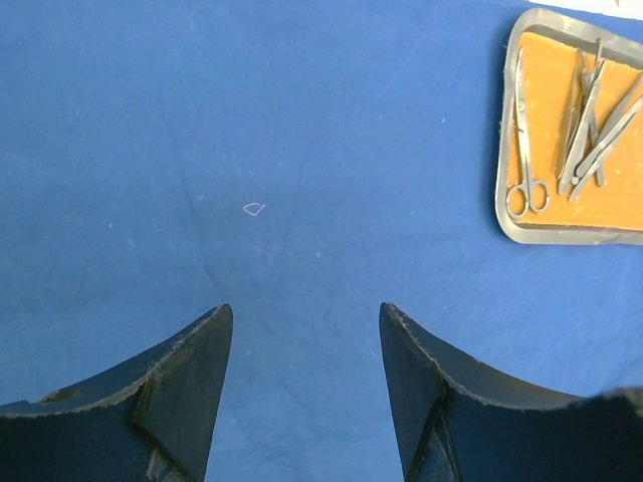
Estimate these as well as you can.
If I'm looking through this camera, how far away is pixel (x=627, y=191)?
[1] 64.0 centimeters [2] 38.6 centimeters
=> 2
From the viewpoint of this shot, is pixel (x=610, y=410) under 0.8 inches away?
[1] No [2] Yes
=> 1
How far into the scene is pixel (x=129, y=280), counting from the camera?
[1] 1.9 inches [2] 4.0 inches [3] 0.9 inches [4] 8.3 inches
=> 4
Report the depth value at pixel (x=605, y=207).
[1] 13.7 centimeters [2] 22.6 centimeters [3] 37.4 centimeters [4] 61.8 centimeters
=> 3
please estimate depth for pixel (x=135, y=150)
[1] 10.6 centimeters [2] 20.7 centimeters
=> 2
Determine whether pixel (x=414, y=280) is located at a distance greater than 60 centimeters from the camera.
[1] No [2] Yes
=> 1
